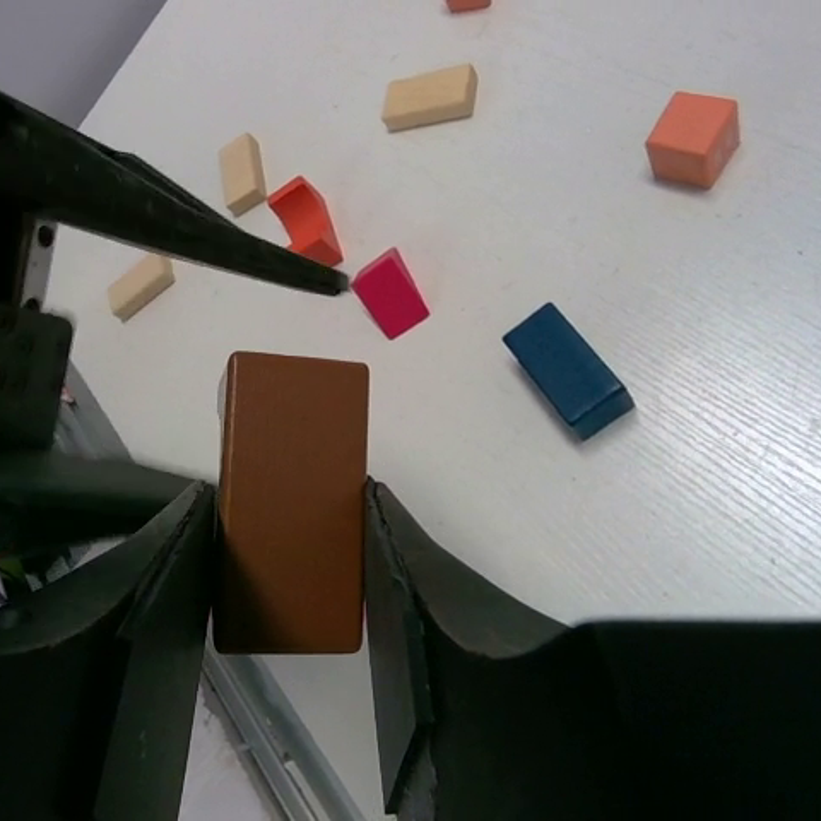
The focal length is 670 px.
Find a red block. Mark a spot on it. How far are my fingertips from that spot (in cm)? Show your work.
Where the fingertips would meet: at (291, 495), depth ≈ 14.9 cm
Red block: at (385, 289), depth ≈ 39.4 cm
Forward = object depth - fingertip depth = 39.4 - 14.9 = 24.5 cm
Right of the fingertips ≈ 4.5 cm
Down from the fingertips ≈ -9.3 cm
Distance = √(forward² + right² + down²) = √(24.5² + 4.5² + (-9.3)²) = 26.6 cm
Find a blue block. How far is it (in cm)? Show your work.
Pixel: (580, 385)
Opposite edges: (528, 319), (609, 422)
Span in the image = √((609 - 528)² + (422 - 319)²) = 131 px
Physical span ≈ 6.3 cm
Depth = focal length × physical span / span in the image = 670 × 6.3 / 131 = 32.2 cm
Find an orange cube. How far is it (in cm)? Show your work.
Pixel: (693, 137)
Opposite edges: (652, 131), (736, 147)
Span in the image = √((736 - 652)² + (147 - 131)²) = 86 px
Physical span ≈ 4.1 cm
Depth = focal length × physical span / span in the image = 670 × 4.1 / 86 = 31.9 cm
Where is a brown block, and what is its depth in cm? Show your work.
Pixel: (288, 597)
Opposite edges: (287, 652), (295, 358)
Span in the image = √((295 - 287)² + (652 - 358)²) = 294 px
Physical span ≈ 5.8 cm
Depth = focal length × physical span / span in the image = 670 × 5.8 / 294 = 13.2 cm
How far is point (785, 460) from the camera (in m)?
0.281
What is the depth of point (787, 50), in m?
0.327
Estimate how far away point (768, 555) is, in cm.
27.5
